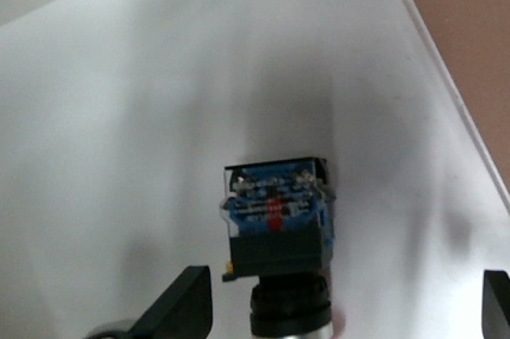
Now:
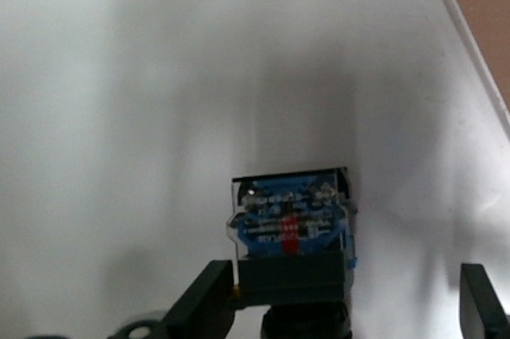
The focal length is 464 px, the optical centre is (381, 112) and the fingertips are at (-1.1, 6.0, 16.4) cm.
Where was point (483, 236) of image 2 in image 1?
[448, 218]
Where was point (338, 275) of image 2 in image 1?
[315, 248]
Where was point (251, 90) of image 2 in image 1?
[240, 92]
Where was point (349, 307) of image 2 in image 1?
[328, 280]
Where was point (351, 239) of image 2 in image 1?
[330, 221]
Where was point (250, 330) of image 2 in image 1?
[242, 299]
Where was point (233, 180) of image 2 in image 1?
[225, 169]
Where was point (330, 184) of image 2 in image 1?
[309, 170]
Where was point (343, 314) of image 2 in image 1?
[322, 285]
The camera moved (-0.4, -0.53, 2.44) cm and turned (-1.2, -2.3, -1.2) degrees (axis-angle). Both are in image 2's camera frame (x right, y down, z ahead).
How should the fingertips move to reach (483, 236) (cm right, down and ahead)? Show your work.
Match in image 1: (448, 218)
Lens distortion: small
With the camera's turn undone = (448, 218) rotated by (1.2, 2.3, 1.2) degrees = (465, 210)
Parallax in y = 210 − 236 = -26 px
Pixels from centre = 210 − 112 = 98 px
Depth = (focal length × move down − pixels from centre × move ahead) / parallax = (464 × (-0.53) − 98 × 2.44) / (-26) = (-245.92 − 239.12) / (-26) = -485.04 / (-26) = 18.7 cm
Right of the camera = (x − centre x) × depth / focal length = (483 − 381) × 18.7 / 464 = 4.1 cm
Down from the camera = (y − centre y) × depth / focal length = (236 − 112) × 18.7 / 464 = 5.0 cm
Offset = (right, down, depth) − fingertips = (4.1, 5.0, 18.7) − (-1.1, 6.0, 16.4) = (5.2, -1.0, 2.3) cm
Is that point where the fingertips would close? no
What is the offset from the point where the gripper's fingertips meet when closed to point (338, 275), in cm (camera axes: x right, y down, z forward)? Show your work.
Match in image 1: (315, 248)
Lens distortion: small
With the camera's turn undone = (315, 248) rotated by (1.2, 2.3, 1.2) degrees = (332, 236)
Parallax in y = 236 − 275 = -39 px
Pixels from centre = 236 − 112 = 124 px
Depth = (focal length × move down − pixels from centre × move ahead) / parallax = (464 × (-0.53) − 124 × 2.44) / (-39) = (-245.92 − 302.56) / (-39) = -548.48 / (-39) = 14.1 cm
Right of the camera = (x − centre x) × depth / focal length = (338 − 381) × 14.1 / 464 = -1.3 cm
Down from the camera = (y − centre y) × depth / focal length = (275 − 112) × 14.1 / 464 = 5.0 cm
Offset = (right, down, depth) − fingertips = (-1.3, 5.0, 14.1) − (-1.1, 6.0, 16.4) = (-0.2, -1.0, -2.3) cm
Is that point where the fingertips would close? maybe
